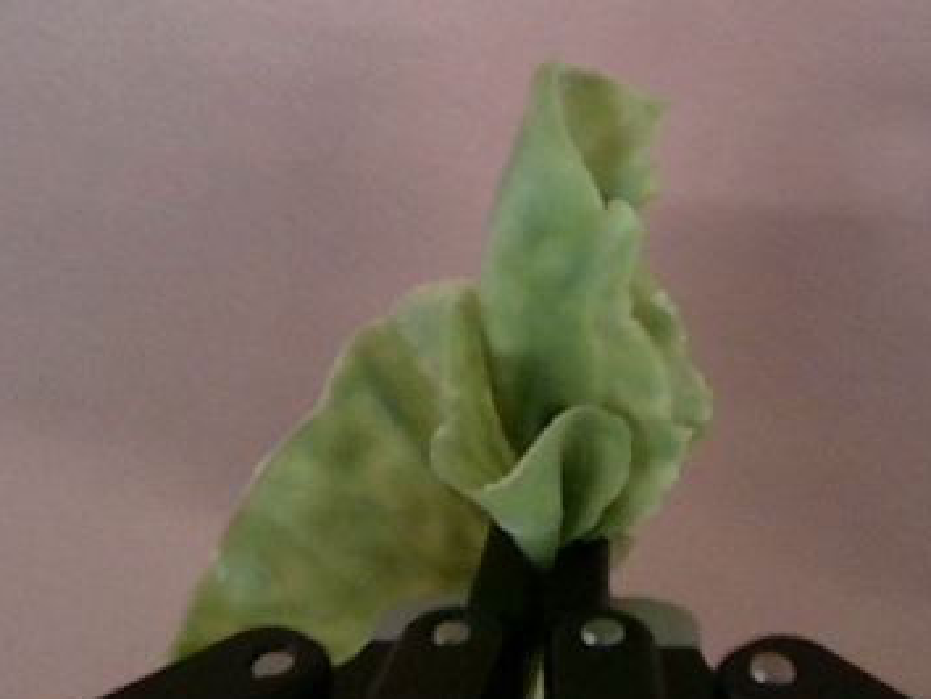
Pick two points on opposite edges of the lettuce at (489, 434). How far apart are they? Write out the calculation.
Physical span ≈ 5.0 cm
Endpoints: (353, 339), (628, 532)
Span in pixels = √((628 − 353)² + (532 − 339)²) = 336 px
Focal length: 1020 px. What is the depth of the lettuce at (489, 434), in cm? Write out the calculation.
Distance from the camera = focal length × physical span ÷ span in pixels = 1020 × 5.0 ÷ 336 = 15.2 cm
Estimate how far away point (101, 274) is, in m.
0.28
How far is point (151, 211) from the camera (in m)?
0.28
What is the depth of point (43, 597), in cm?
30.5
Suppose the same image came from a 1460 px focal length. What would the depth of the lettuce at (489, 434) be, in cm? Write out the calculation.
Distance from the camera = focal length × physical span ÷ span in pixels = 1460 × 5.0 ÷ 336 = 21.7 cm
